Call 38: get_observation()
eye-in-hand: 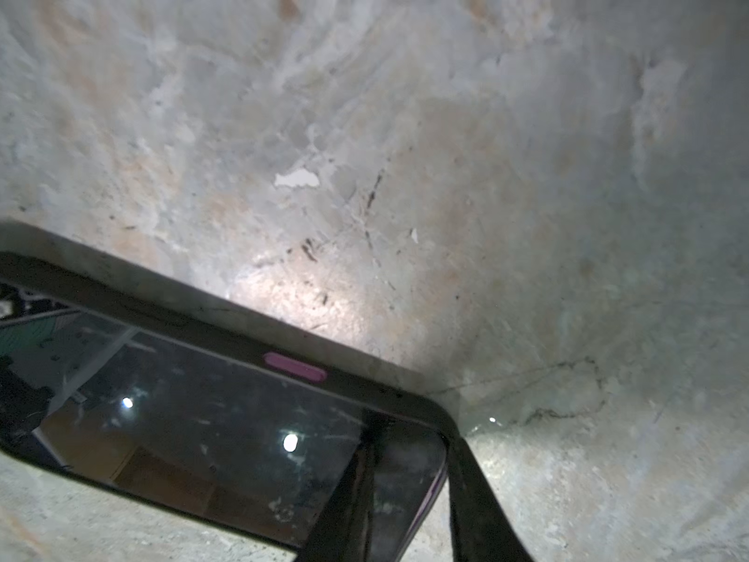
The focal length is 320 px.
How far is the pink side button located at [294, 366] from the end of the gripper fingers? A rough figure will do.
around 41 millimetres
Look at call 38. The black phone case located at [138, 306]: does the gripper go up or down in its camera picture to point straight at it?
up
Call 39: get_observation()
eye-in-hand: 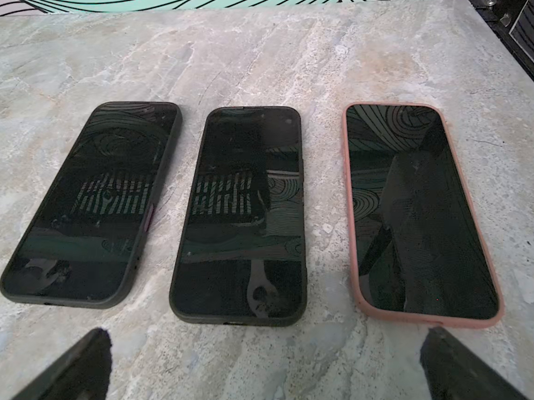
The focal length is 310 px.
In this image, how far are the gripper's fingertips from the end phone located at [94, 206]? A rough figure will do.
around 158 millimetres
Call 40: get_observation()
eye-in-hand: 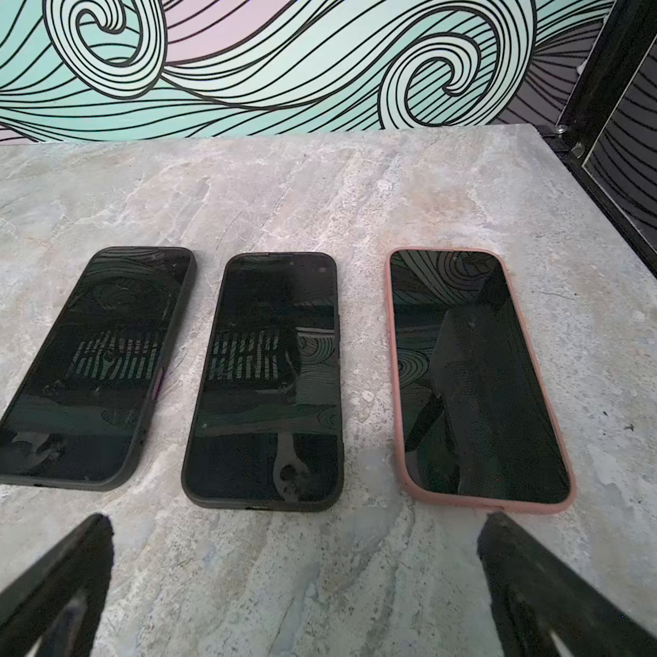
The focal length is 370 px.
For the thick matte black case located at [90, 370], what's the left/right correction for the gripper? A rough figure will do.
109 millimetres to the left
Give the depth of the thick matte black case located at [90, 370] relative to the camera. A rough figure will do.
around 205 millimetres
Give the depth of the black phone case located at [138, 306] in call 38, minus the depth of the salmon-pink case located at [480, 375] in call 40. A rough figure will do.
-101 millimetres
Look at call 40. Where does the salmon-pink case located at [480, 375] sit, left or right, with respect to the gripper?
right
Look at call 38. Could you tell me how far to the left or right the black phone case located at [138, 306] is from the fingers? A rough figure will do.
77 millimetres to the left
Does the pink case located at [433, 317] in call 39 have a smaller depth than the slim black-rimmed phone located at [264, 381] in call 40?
yep
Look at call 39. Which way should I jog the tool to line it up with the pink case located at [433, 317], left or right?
right
